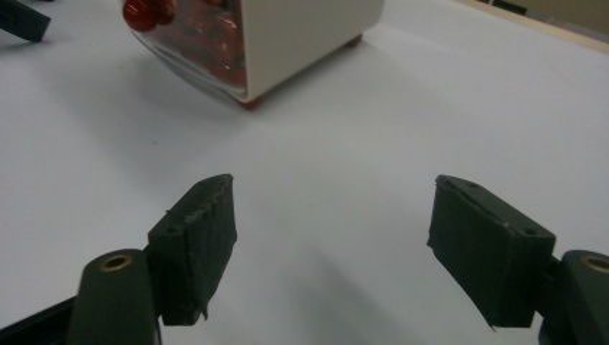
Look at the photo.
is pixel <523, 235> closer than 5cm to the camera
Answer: No
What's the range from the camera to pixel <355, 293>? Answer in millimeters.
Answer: Around 135mm
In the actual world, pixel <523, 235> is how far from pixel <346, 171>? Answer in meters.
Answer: Around 0.116m
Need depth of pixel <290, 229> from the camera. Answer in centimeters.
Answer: Around 15.3cm
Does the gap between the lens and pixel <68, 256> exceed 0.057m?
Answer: Yes
